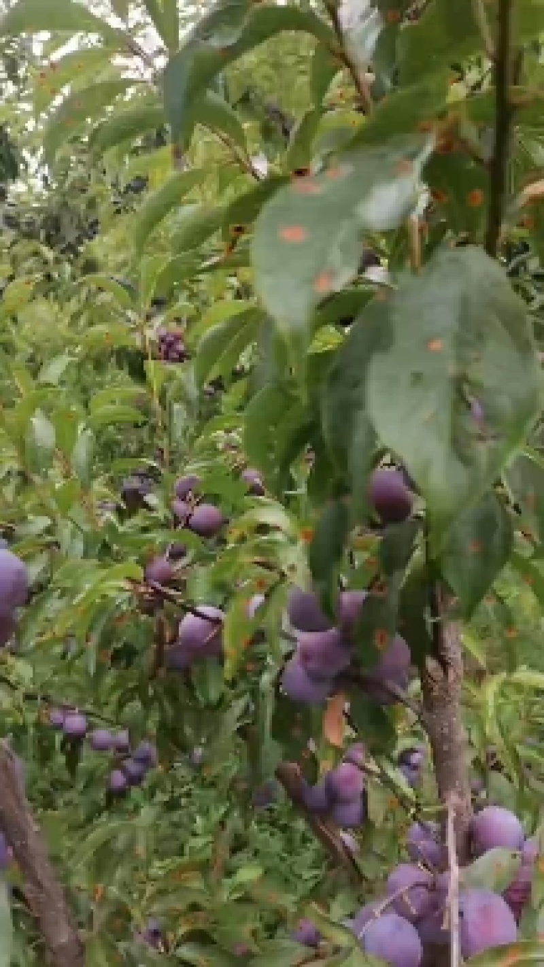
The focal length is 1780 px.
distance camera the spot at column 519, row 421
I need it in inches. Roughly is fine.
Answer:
36
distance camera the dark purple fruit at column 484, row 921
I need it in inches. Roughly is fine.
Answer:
47
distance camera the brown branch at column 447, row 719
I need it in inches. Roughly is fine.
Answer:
53
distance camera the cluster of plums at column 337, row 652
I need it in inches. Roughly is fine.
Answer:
53
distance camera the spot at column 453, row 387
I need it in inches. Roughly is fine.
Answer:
36
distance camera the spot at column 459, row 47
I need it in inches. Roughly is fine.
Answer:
41
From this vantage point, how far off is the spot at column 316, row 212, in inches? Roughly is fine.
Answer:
36
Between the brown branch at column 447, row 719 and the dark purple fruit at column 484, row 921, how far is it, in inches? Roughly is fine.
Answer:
7
